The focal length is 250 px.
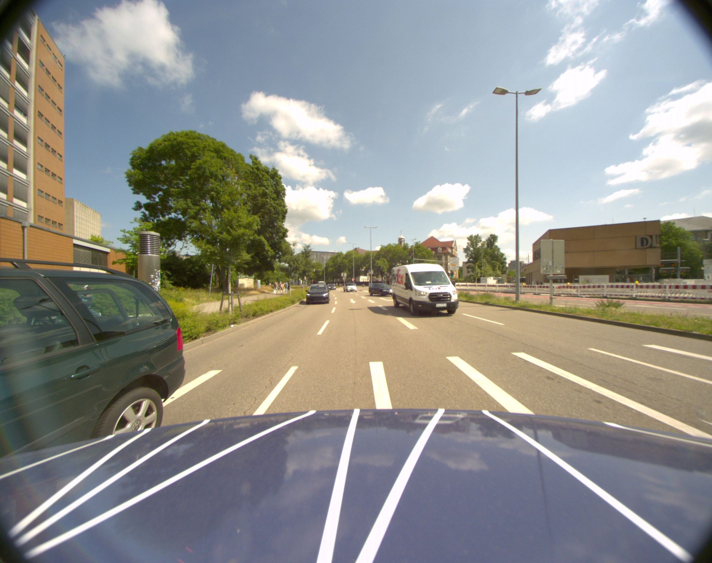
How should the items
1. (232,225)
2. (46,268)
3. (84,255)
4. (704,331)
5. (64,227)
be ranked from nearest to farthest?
(704,331) → (232,225) → (46,268) → (84,255) → (64,227)

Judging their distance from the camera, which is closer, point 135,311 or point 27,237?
point 135,311

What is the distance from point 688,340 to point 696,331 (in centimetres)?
132

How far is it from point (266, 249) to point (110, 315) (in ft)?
90.0

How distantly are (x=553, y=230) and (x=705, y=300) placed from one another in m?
17.4

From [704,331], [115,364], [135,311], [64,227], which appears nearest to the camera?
[115,364]

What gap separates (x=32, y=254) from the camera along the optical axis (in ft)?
48.8

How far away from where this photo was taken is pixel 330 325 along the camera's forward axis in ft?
33.1

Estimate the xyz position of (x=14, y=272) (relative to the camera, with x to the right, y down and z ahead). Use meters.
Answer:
(-18.75, -0.68, 13.69)

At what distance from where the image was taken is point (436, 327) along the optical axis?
872 cm

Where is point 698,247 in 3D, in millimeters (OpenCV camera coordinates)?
(102182, -11048, 74940)

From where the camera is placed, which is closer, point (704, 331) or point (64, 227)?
point (704, 331)

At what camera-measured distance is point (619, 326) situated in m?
7.43

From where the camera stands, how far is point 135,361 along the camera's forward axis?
229 centimetres

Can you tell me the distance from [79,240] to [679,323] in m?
33.3

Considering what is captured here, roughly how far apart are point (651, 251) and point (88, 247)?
52.9 metres

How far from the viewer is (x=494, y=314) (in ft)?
37.5

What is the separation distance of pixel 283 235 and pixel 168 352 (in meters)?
30.4

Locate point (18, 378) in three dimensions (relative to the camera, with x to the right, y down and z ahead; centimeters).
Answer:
(-235, 65, 173)

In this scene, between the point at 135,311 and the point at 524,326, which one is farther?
the point at 524,326

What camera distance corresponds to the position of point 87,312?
87.0 inches

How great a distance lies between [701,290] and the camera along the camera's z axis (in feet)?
48.4

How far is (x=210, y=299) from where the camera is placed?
793 inches
